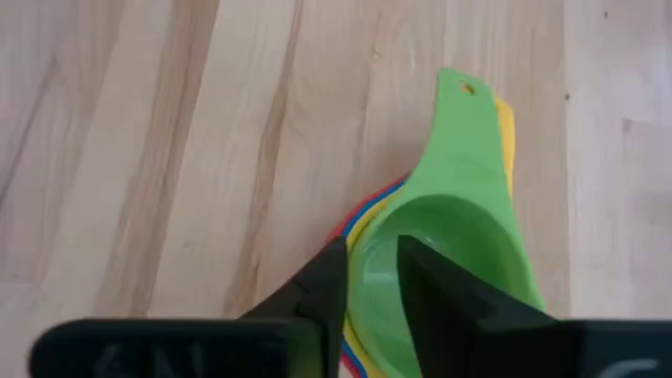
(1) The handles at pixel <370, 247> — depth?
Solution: Estimated at 12.1 centimetres.
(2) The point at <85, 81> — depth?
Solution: Estimated at 17.3 centimetres.
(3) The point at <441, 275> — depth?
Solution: Estimated at 7.5 centimetres.
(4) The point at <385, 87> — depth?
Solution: Estimated at 20.6 centimetres.
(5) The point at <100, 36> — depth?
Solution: Estimated at 17.8 centimetres.
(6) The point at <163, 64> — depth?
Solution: Estimated at 18.2 centimetres.
